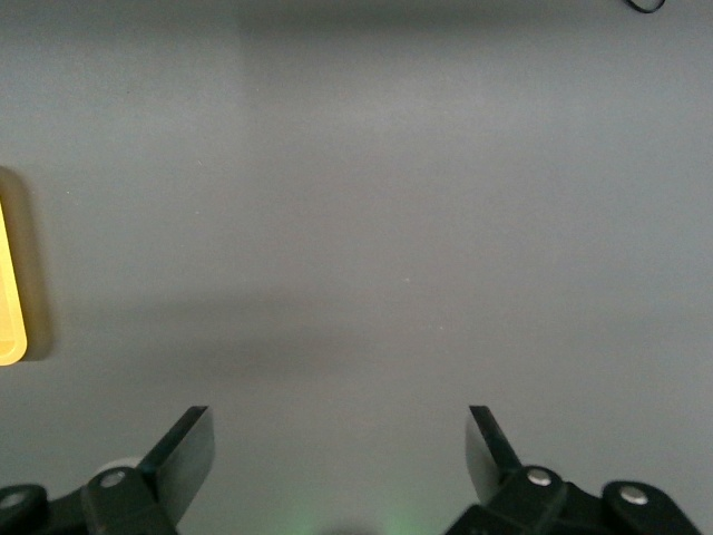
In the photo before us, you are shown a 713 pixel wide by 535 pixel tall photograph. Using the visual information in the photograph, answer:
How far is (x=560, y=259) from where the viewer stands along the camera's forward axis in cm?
59.1

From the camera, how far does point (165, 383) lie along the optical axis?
615mm

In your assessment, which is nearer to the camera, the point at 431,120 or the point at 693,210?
the point at 431,120

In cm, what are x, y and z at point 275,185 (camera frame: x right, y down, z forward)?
(-10.8, -10.8, 55.5)

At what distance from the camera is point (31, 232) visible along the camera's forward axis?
0.558 metres

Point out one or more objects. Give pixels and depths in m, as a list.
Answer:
- tray [10, 290]: 0.549 m

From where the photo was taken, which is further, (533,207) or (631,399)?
(631,399)

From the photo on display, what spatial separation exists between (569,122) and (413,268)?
274 mm

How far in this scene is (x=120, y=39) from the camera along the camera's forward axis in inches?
20.02

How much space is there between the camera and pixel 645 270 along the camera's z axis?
599 mm

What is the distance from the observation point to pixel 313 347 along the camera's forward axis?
23.98 inches

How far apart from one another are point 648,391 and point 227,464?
25.44 inches

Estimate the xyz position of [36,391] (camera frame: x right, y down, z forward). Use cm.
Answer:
(-46.2, 17.5, 61.0)

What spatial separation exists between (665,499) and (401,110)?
0.510 m

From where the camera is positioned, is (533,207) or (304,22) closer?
(304,22)

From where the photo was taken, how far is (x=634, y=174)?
56.8cm

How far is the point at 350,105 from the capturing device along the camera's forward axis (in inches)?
21.07

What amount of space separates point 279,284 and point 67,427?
1.260 ft
